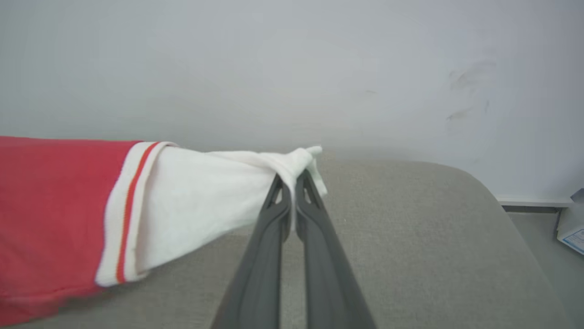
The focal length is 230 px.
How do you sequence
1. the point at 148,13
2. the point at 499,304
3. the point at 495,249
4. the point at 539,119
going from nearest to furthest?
the point at 499,304 → the point at 495,249 → the point at 148,13 → the point at 539,119

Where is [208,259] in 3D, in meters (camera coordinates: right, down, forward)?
(-0.105, 0.124, 0.282)

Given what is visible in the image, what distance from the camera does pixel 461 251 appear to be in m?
0.291

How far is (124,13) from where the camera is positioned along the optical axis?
16.08 inches

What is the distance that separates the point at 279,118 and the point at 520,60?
1.642 ft

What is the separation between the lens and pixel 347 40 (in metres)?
0.414

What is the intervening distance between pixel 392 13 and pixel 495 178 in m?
0.563

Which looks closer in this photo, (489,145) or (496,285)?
(496,285)

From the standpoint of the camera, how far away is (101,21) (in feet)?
1.376

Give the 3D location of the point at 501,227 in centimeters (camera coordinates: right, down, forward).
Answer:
(31.5, 9.8, 32.0)

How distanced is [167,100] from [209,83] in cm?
12.5

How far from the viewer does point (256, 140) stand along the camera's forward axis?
58.8 centimetres

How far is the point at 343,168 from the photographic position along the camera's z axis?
0.409 meters

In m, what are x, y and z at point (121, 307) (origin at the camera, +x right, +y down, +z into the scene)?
(-0.193, 0.165, 0.242)

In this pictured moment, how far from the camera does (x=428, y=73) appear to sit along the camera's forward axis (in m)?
0.438

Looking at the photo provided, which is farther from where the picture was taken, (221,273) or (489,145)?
(489,145)

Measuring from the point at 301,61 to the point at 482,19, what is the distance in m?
0.329

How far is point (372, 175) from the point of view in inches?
15.59

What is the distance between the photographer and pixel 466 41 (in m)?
0.397

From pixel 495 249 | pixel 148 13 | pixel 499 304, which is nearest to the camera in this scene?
pixel 499 304

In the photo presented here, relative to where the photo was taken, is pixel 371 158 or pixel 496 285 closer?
pixel 496 285

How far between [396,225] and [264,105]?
36.7cm

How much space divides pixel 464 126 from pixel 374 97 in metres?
0.234
